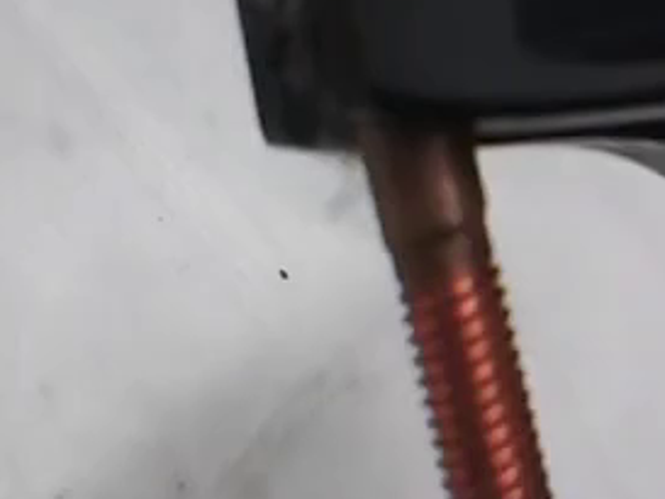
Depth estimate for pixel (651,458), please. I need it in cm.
40.9

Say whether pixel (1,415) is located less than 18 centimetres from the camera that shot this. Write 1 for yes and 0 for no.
0

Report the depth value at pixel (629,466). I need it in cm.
40.2

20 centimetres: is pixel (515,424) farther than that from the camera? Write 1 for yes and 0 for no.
0

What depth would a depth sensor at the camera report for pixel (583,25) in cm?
7.7

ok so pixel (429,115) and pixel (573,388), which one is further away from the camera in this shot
pixel (573,388)

